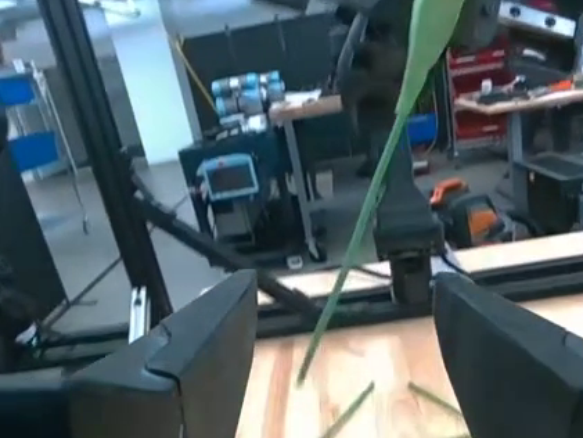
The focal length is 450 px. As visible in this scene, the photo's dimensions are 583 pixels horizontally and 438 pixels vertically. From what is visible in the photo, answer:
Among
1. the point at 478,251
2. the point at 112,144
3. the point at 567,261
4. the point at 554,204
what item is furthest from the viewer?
the point at 554,204

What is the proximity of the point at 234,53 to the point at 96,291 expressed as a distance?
2415 millimetres

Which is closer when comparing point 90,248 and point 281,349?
point 281,349

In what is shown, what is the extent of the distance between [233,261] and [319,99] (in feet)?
7.078

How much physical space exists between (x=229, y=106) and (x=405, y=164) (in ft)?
7.587

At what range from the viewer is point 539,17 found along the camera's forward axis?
0.227 m

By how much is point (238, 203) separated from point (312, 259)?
0.583 metres

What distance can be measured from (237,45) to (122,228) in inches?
152.12

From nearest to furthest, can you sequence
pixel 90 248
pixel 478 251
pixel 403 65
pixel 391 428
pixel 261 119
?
pixel 403 65 → pixel 391 428 → pixel 478 251 → pixel 261 119 → pixel 90 248

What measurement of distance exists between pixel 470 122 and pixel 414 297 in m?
3.725

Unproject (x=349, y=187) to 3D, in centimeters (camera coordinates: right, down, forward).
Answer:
(44.8, -24.0, 342.1)

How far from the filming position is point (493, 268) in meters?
0.653

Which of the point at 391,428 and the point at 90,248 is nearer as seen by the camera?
the point at 391,428

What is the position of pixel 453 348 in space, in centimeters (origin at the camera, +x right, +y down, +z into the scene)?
(3.4, 2.7, 9.3)

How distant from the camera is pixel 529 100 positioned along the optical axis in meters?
2.734

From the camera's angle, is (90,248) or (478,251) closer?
(478,251)

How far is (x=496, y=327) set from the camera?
0.251ft

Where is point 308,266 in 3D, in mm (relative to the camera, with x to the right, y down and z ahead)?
(102, 285, 2698)

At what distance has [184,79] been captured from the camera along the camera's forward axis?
4668mm

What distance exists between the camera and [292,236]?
3.055m

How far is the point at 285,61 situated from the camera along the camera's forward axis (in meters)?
3.707

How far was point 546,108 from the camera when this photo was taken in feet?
9.718

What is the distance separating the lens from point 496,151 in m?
3.931
